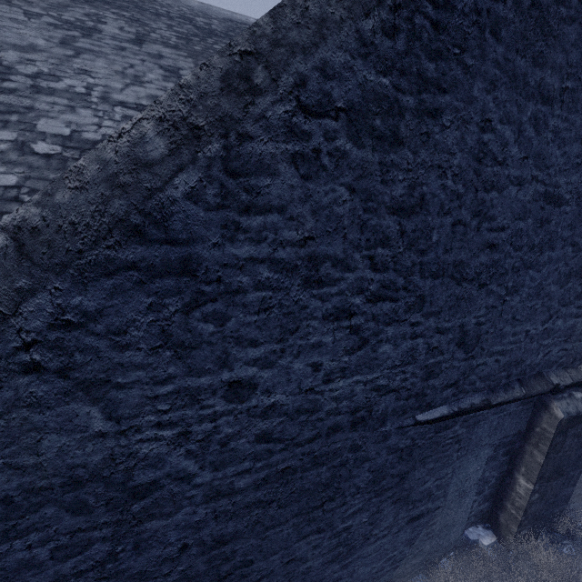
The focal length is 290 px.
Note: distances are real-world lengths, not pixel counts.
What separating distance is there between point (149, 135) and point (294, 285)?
113 cm

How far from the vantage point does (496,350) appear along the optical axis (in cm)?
320

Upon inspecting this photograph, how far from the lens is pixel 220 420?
1.99 m

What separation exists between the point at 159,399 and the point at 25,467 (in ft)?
2.37

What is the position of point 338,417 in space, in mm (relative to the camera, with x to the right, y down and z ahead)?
(406, 1080, 2477)

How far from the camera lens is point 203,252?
1.63 meters

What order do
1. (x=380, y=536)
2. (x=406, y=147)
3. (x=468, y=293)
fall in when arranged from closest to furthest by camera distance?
(x=406, y=147) < (x=468, y=293) < (x=380, y=536)

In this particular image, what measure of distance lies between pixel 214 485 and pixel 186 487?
196mm

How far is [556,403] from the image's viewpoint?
3.83 meters

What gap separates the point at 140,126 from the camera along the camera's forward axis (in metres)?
1.42

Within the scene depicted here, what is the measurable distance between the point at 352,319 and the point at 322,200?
916mm

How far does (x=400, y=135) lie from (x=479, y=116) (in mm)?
769

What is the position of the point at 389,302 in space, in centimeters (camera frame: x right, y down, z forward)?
(79, 9, 233)

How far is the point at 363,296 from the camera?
220 cm

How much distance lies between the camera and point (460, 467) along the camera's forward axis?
12.0 feet

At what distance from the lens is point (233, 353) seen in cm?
188

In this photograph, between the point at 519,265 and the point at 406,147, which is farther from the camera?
the point at 519,265

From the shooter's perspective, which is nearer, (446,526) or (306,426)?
(306,426)

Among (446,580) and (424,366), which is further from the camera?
(446,580)

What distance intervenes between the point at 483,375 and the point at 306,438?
7.27 feet

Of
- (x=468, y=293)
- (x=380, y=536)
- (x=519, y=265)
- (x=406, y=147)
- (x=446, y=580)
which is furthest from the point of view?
(x=446, y=580)

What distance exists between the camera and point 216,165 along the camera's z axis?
154 centimetres

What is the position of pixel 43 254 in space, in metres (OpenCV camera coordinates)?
(-1.15, -0.17, 1.34)
